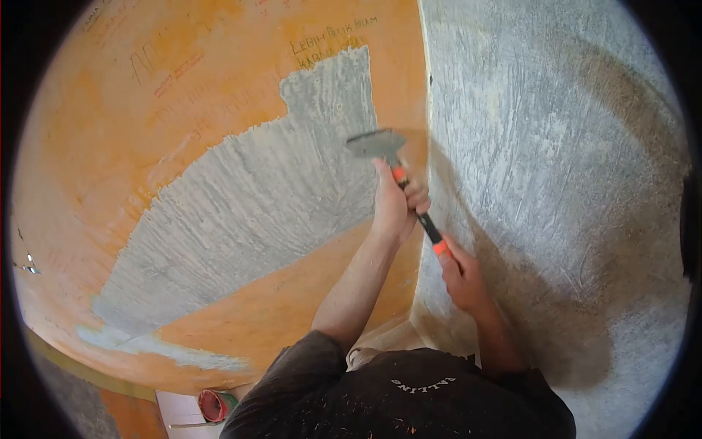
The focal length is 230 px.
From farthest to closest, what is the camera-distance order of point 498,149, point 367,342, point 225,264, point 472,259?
point 367,342 → point 225,264 → point 472,259 → point 498,149

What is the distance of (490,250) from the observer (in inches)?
14.43

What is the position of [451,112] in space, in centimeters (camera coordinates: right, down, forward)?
(14.9, -17.7, 29.5)

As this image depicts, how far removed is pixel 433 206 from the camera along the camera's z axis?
20.30 inches

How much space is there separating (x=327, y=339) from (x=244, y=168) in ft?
0.974

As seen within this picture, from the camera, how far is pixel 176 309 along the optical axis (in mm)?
413

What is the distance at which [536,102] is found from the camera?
0.150 meters

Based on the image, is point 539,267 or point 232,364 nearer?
point 539,267

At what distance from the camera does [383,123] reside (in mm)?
331

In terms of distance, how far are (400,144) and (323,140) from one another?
0.400 ft

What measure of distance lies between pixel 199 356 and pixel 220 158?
855 mm

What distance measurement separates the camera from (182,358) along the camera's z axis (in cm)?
57.6

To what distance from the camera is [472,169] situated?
320 millimetres

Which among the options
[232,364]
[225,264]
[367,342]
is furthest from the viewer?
[367,342]

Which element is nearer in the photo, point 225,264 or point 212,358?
point 225,264

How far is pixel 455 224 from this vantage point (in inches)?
17.81

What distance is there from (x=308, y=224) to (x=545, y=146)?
0.400 metres

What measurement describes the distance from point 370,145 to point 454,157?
0.152 metres

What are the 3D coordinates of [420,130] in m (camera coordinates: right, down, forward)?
(0.115, -0.170, 0.358)

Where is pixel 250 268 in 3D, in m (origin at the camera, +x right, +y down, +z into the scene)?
(-0.221, 0.089, 0.434)

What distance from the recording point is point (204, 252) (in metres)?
0.349

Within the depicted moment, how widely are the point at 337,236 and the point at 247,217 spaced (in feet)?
0.669

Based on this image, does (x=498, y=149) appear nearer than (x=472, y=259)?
Yes
